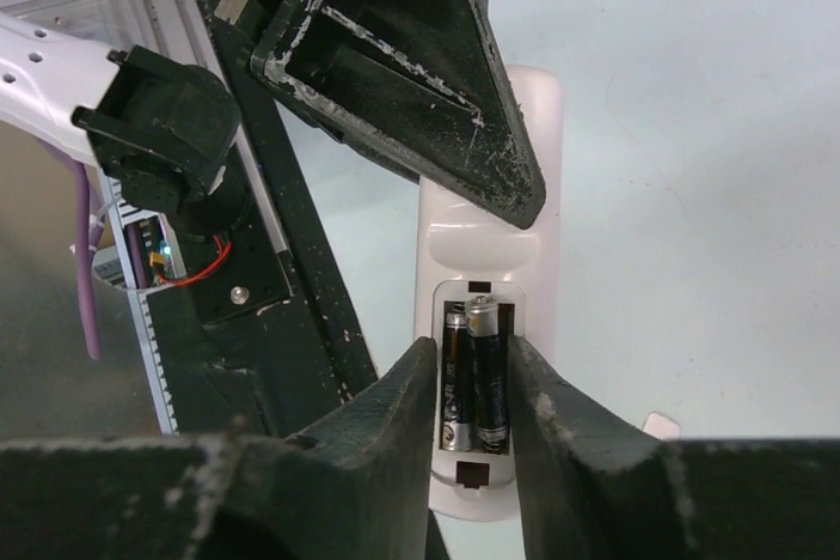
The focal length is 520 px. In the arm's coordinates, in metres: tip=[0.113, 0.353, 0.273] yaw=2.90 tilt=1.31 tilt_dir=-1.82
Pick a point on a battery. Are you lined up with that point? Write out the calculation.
Battery: pixel (482, 308)
Going straight down, the gripper lands at: (471, 348)
Gap right in the picture ~ 0.002 m
Gap up in the picture ~ 0.011 m
Picture right, in the arm's axes = (cos(yaw), sin(yaw)) = (cos(2.90), sin(2.90)) = (-0.971, 0.239)
Picture up, in the arm's axes = (-sin(yaw), cos(yaw)) = (-0.239, -0.971)
Move = gap right * picture right + gap up * picture up = 0.002 * (-0.971, 0.239) + 0.011 * (-0.239, -0.971) = (-0.005, -0.010) m
Target = tip + move = (0.113, 0.353) + (-0.005, -0.010) = (0.108, 0.343) m
Length of the move = sqrt((-0.005)**2 + (-0.010)**2) = 0.011 m
Lined up (within 0.02 m)? 0.011 < 0.02, so yes
